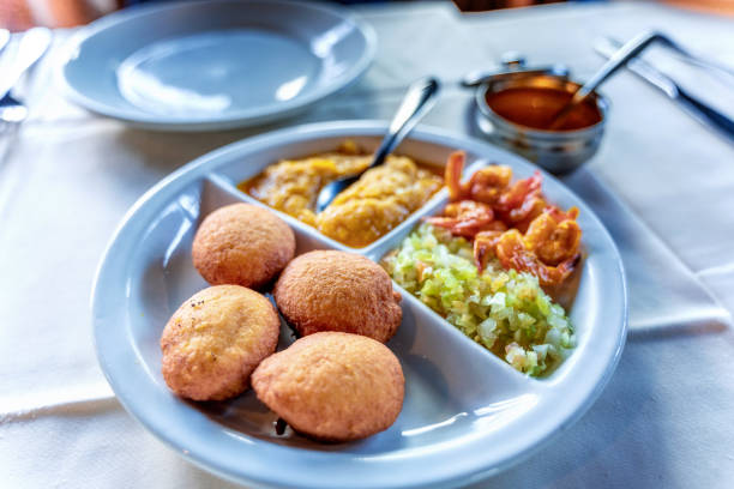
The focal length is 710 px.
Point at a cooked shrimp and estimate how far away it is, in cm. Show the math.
Position in the image: (530, 260)
Opposite edges: (497, 243), (567, 276)
Apparent size = √((567 − 497)² + (276 − 243)²) = 77 px
Actual size ≈ 4.2 cm
Depth = focal length × actual size ÷ apparent size = 710 × 4.2 ÷ 77 = 38.7 cm
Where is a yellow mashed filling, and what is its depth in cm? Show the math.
Position in the image: (355, 201)
Opposite edges: (240, 187), (432, 194)
Apparent size = √((432 − 240)² + (194 − 187)²) = 192 px
Actual size ≈ 12.1 cm
Depth = focal length × actual size ÷ apparent size = 710 × 12.1 ÷ 192 = 44.7 cm
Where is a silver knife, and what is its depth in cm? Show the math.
Position in the image: (672, 90)
Opposite edges: (596, 40), (733, 132)
Apparent size = √((733 − 596)² + (132 − 40)²) = 165 px
Actual size ≈ 12.9 cm
Depth = focal length × actual size ÷ apparent size = 710 × 12.9 ÷ 165 = 55.5 cm
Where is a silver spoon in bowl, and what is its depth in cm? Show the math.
Position in the image: (393, 136)
Opposite edges: (319, 211), (438, 82)
Apparent size = √((438 − 319)² + (211 − 82)²) = 176 px
Actual size ≈ 12.1 cm
Depth = focal length × actual size ÷ apparent size = 710 × 12.1 ÷ 176 = 48.8 cm
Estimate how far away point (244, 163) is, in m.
0.455
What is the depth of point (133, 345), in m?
0.334
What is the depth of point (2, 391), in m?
0.356
